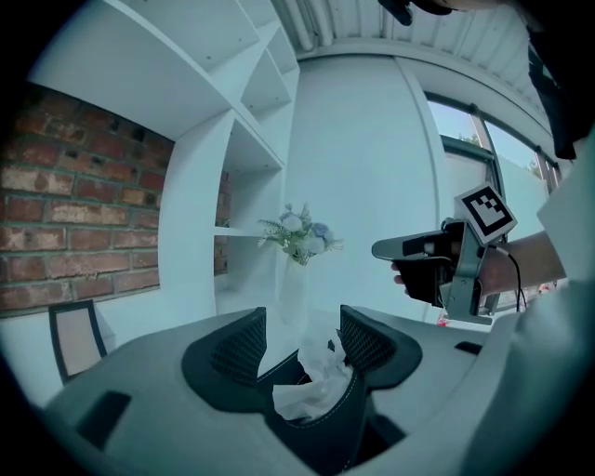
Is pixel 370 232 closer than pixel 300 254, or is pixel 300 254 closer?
pixel 300 254

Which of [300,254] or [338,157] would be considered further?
[338,157]

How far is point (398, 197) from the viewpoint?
62.5cm

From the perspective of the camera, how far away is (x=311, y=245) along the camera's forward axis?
31.3 cm

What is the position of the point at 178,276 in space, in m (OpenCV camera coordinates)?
(-0.260, 0.082, 0.239)

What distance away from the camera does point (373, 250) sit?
8.10 inches

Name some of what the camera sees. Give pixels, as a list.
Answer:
- black tissue box [336, 435]

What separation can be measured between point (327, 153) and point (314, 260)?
61.5 cm

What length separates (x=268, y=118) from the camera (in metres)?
0.48

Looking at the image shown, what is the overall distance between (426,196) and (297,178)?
724 millimetres

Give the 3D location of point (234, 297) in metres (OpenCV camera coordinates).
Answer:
(-0.246, 0.221, 0.478)

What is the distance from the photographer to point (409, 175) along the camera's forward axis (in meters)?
0.61

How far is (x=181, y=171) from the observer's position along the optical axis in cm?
24.3

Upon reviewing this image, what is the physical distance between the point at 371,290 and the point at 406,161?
0.73 metres

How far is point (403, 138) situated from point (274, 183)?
2.642 ft

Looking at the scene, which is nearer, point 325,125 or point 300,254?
point 300,254

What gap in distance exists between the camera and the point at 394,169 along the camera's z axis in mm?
628

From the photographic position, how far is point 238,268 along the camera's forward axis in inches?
19.91
